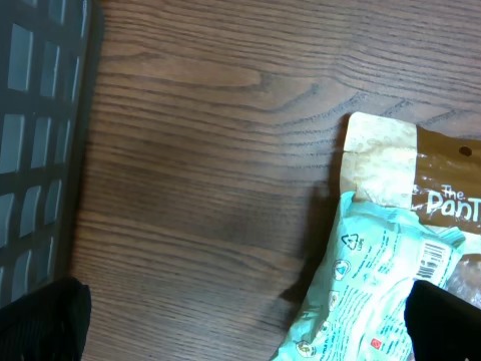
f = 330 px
jaw tip to the teal packet distance ... 119 mm.
the PanTree pouch at column 476, row 186 horizontal side vs hand ... Right.
fingertip advance needed to reach the PanTree pouch at column 476, row 186 ... 104 mm.
